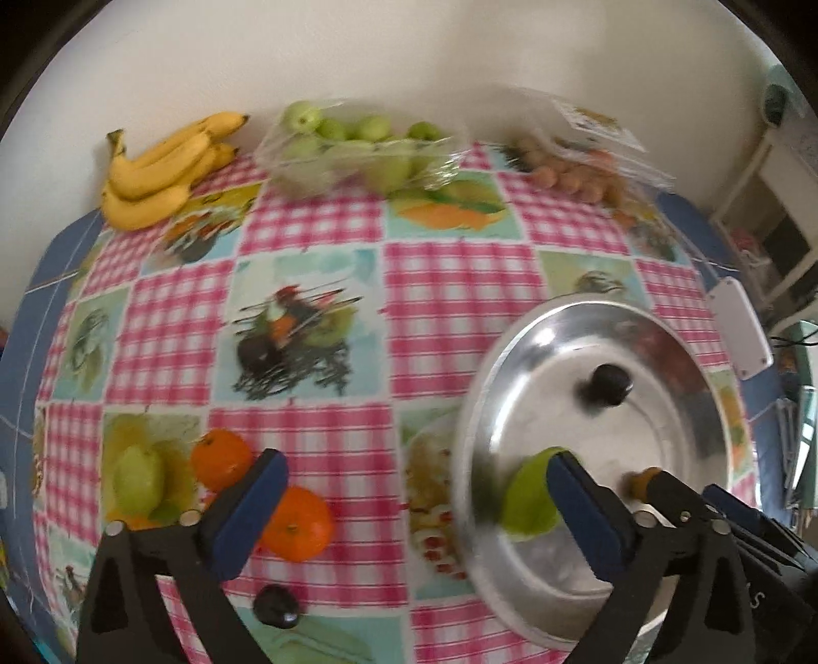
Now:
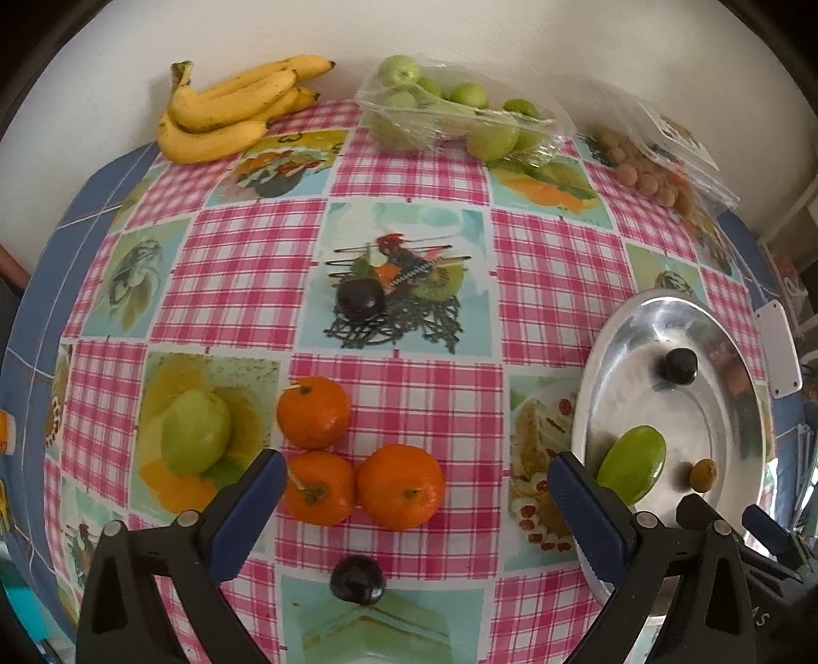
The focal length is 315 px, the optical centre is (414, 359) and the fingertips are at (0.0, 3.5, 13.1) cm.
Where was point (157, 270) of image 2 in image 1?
[106, 338]
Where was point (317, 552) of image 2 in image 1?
[244, 582]
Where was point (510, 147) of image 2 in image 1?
[404, 176]
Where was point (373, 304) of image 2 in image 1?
[265, 359]
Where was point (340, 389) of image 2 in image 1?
[240, 439]
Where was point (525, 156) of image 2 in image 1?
[420, 182]
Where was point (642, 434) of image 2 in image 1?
[546, 458]
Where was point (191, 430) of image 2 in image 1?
[134, 480]
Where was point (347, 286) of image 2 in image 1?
[242, 345]
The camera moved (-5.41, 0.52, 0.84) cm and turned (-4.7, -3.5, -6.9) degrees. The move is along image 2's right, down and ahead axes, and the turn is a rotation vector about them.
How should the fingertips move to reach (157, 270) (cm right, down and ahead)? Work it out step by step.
Match in image 1: (106, 338)
Lens distortion: too large to triangulate
Depth ≈ 18.6 cm
Right of the camera ≈ -21.1 cm
Down from the camera ≈ -7.3 cm
From the fingertips = (right, down, depth) - fingertips = (-21.1, -7.3, 18.6) - (0.0, 3.5, 13.1) = (-21.1, -10.8, 5.5) cm
Between the fingers? no
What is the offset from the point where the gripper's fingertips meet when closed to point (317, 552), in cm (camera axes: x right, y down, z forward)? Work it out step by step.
Match in image 1: (244, 582)
Lens distortion: too large to triangulate
Depth ≈ 13.7 cm
Right of the camera ≈ -5.1 cm
Down from the camera ≈ 10.1 cm
From the fingertips = (right, down, depth) - fingertips = (-5.1, 10.1, 13.7) - (0.0, 3.5, 13.1) = (-5.1, 6.6, 0.6) cm
Between the fingers? no
